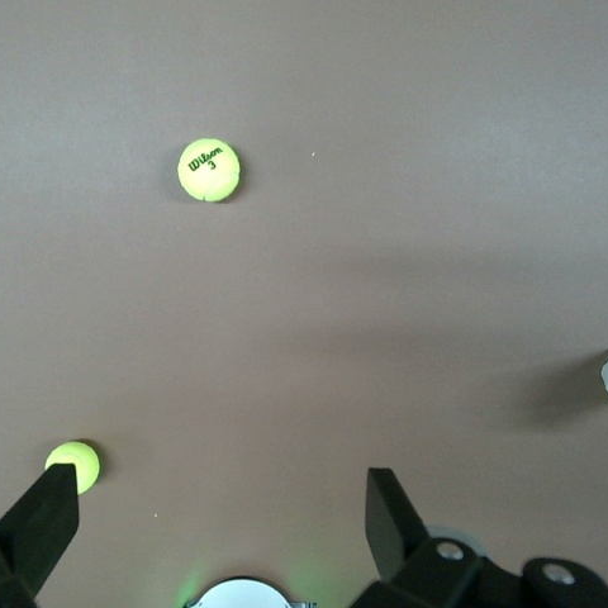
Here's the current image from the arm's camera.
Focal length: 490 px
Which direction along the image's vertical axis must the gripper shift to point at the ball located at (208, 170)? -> Direction: up.
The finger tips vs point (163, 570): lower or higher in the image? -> The finger tips are higher in the image.
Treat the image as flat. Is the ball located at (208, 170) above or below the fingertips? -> The ball located at (208, 170) appears above the fingertips in the image.
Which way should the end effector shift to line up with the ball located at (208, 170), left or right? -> left
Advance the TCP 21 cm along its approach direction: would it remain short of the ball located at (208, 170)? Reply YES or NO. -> YES
